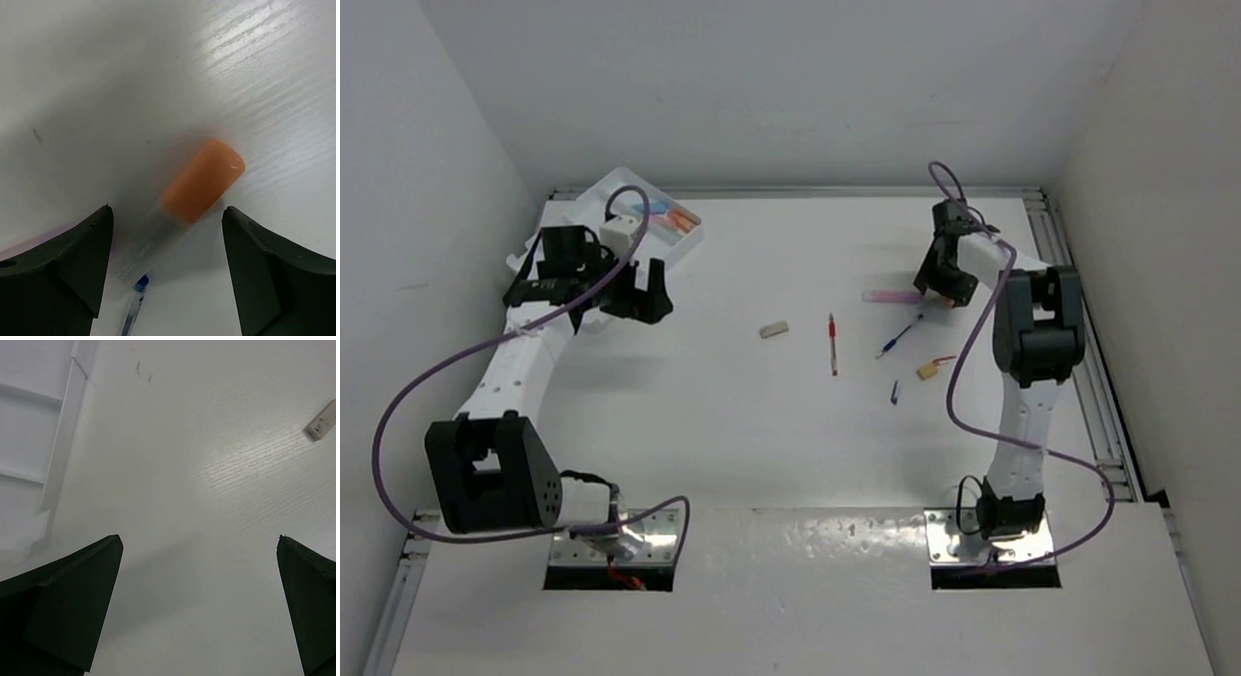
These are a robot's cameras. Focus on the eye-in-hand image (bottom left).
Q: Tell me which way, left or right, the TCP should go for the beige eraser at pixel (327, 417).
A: right
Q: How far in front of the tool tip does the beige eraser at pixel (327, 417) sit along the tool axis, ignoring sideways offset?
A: approximately 8.0 inches
